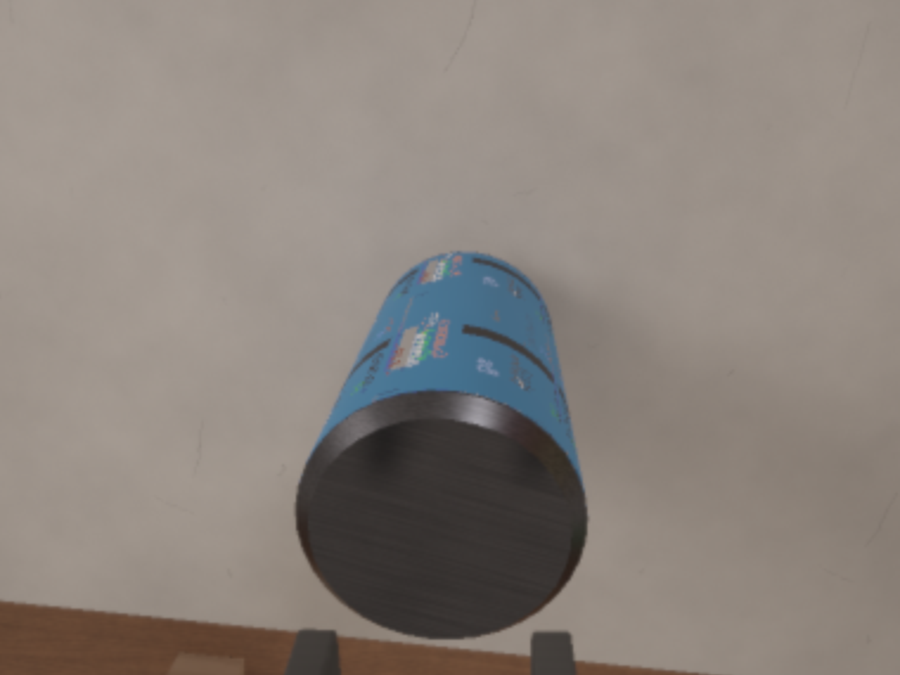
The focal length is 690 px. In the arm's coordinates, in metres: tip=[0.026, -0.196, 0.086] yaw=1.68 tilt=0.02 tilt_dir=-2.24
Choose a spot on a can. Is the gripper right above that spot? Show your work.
Can: pixel (448, 460)
Spot straight below the gripper: (447, 538)
Error right in the image ≈ 0.000 m
Error up in the image ≈ 0.020 m
Image right, in the arm's axes = (cos(yaw), sin(yaw)) = (cos(1.68), sin(1.68)) = (-0.109, 0.994)
Image up, in the arm's axes = (-sin(yaw), cos(yaw)) = (-0.994, -0.109)
Move = error right × image right + error up × image up = 0.000 × (-0.109, 0.994) + 0.020 × (-0.994, -0.109) = (-0.020, -0.002) m
Goal = tip + move = (0.026, -0.196) + (-0.020, -0.002) = (0.006, -0.198) m
Length of the move = √((-0.020)² + (-0.002)²) = 0.02010 m
Lined up (within 0.02 m)? 0.02010 ≥ 0.02, so no
